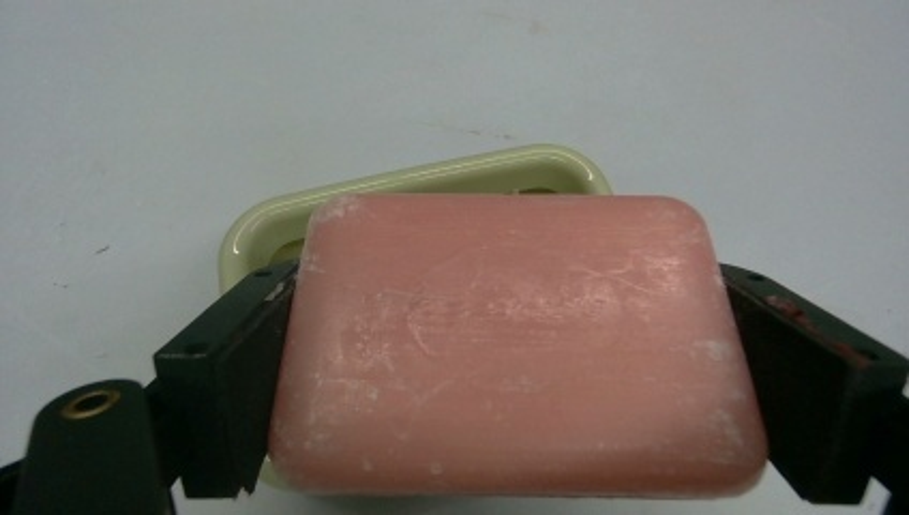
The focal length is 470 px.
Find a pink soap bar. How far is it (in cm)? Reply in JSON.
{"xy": [513, 363], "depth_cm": 7.1}
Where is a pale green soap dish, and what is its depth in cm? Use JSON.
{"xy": [539, 168], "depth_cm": 15.5}
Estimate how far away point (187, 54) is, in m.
0.209
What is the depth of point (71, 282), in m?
0.162
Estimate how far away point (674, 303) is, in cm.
7.5
